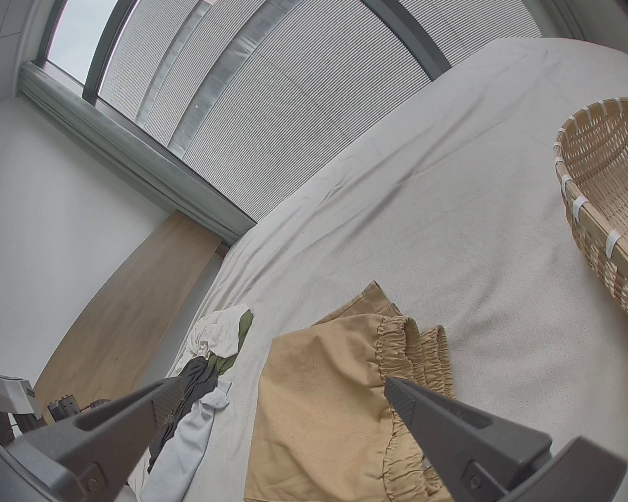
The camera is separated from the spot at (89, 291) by 0.684 metres.
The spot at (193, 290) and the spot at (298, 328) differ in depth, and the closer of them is the spot at (298, 328).
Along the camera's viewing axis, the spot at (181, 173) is 1.123 metres out.
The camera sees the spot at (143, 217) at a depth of 1.126 metres.
